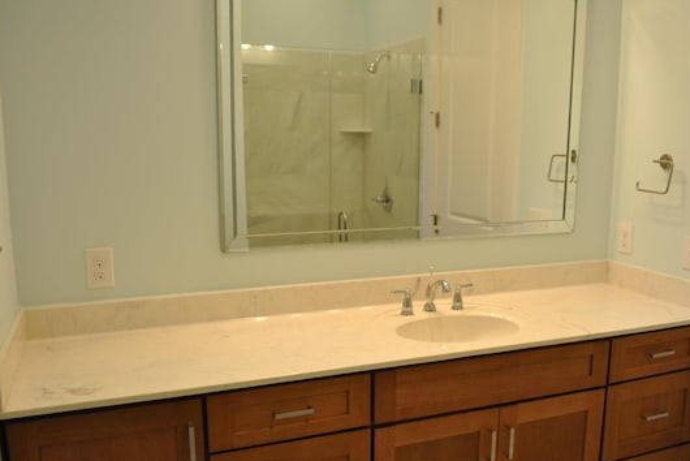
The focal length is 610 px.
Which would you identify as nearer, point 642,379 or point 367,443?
point 367,443

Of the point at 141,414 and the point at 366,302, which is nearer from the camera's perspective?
the point at 141,414

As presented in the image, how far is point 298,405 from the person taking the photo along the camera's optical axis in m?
1.52

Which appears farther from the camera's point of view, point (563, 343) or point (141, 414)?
point (563, 343)

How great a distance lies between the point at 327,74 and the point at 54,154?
2.71 feet

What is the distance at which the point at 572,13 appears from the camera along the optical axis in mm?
2242

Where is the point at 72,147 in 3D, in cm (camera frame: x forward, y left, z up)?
(174, 76, 23)

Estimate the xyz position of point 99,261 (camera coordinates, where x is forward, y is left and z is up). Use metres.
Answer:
(1.80, 0.71, -0.09)

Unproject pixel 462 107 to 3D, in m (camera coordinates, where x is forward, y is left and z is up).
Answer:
(2.16, -0.42, 0.43)

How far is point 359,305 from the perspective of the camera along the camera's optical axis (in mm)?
2068

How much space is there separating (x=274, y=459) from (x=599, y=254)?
61.5 inches

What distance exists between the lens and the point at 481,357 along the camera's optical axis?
1.68m

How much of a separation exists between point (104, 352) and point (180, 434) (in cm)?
36

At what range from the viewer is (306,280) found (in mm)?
2023

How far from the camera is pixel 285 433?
4.98 feet

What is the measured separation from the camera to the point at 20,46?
5.44 feet

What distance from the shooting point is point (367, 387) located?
5.16 feet

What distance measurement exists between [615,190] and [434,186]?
0.77 meters

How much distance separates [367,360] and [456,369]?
0.86ft

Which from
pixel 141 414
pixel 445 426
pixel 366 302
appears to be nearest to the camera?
pixel 141 414

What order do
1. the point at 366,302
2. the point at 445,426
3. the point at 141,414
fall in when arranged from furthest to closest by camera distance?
the point at 366,302
the point at 445,426
the point at 141,414

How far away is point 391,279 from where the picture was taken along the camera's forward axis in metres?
2.10

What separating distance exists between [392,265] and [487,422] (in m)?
0.63
